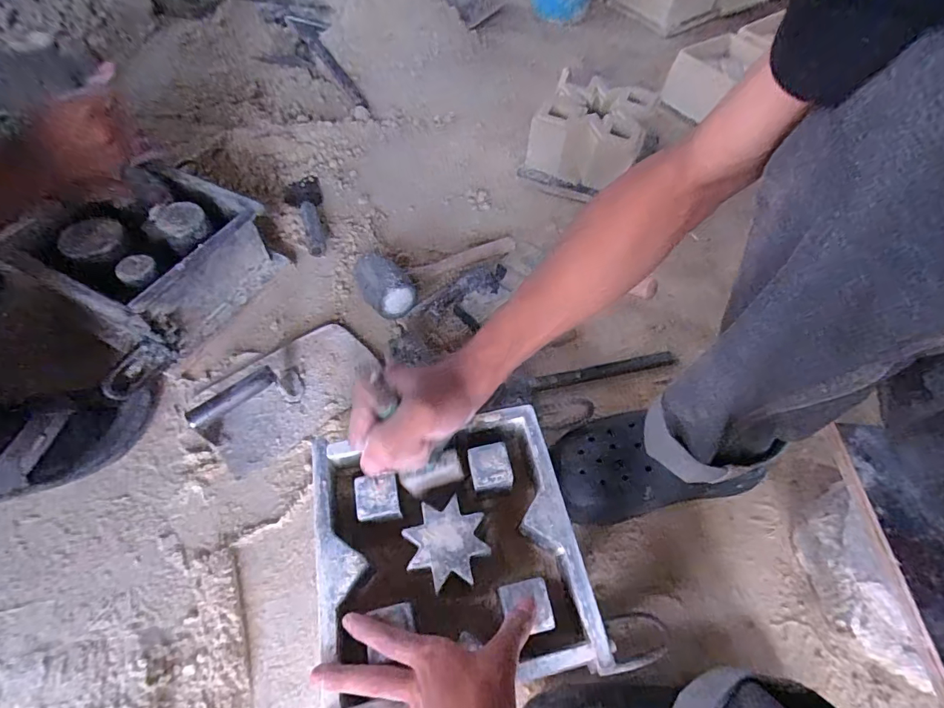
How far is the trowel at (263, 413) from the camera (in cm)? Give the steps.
Edge pixels: (207, 441), (363, 342)
Real span: about 24.1 cm
Span in pixels = sqrt((363 - 207)^2 + (441 - 342)^2) = 185 px
Focal length: about 450 px
Distance from the camera = focal length * real span / span in pixels = 450 * 24.1 / 185 = 58.6 cm
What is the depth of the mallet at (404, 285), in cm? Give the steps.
Edge pixels: (354, 266), (515, 248)
Real span: about 26.9 cm
Span in pixels = sqrt((515 - 354)^2 + (266 - 248)^2) = 162 px
Distance from the camera = focal length * real span / span in pixels = 450 * 26.9 / 162 = 74.7 cm
